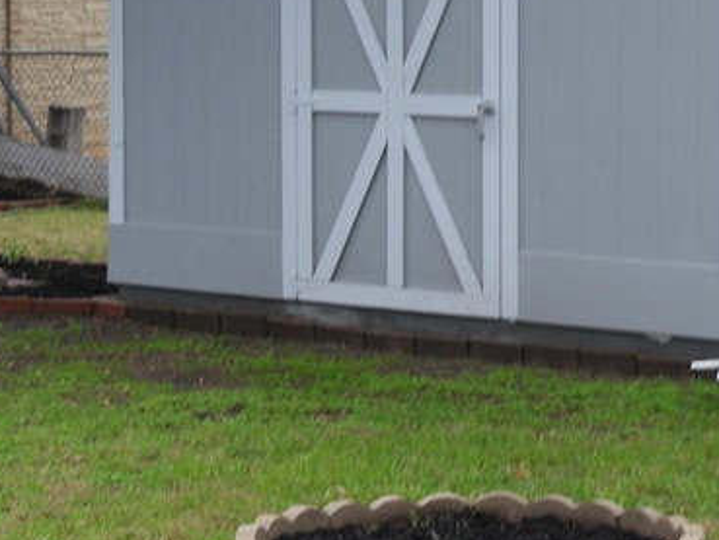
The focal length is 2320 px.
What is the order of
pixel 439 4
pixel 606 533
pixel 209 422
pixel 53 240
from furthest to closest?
pixel 53 240 → pixel 439 4 → pixel 209 422 → pixel 606 533

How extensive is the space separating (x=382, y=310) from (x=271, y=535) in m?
4.76

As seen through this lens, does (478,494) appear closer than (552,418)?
Yes

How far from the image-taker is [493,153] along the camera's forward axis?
11.3m

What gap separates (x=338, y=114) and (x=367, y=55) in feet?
1.18

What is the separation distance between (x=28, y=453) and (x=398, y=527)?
7.03 ft

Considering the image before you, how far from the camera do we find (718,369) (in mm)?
10510

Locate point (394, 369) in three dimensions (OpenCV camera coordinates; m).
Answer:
(0.17, 0.47, 11.07)

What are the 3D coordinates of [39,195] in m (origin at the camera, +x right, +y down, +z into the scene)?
(-2.76, -0.64, 20.19)

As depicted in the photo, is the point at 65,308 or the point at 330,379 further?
the point at 65,308

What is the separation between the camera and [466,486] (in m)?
8.19

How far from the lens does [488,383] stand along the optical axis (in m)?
10.6

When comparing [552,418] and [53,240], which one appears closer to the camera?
[552,418]

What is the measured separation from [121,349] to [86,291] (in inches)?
80.9

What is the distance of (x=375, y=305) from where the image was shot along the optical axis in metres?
11.8

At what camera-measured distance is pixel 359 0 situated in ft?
38.4

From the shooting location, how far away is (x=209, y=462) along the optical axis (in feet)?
28.4

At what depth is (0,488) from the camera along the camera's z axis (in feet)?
27.1

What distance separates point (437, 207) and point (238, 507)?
389cm

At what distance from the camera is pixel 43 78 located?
85.6 ft

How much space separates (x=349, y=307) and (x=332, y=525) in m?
4.73

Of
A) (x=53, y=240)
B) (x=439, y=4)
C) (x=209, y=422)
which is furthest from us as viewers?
(x=53, y=240)

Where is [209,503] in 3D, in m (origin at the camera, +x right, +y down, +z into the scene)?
(-0.51, 0.80, 7.94)
